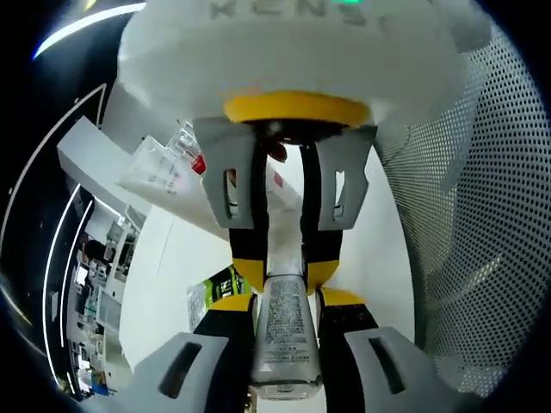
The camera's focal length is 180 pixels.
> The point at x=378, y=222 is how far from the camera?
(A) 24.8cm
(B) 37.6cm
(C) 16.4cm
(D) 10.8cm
(C) 16.4cm
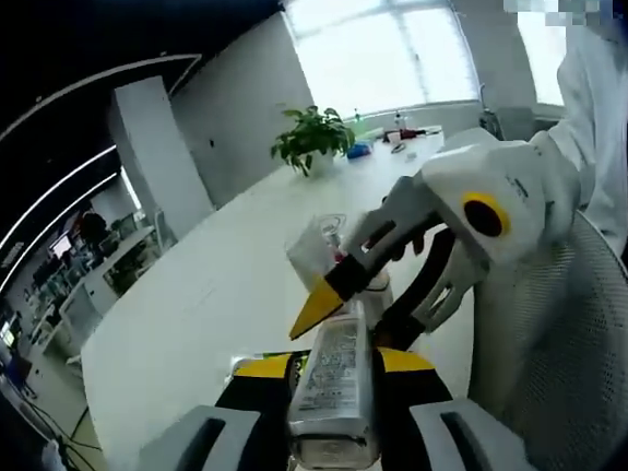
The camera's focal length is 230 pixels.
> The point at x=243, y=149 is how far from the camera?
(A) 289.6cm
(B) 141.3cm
(A) 289.6cm
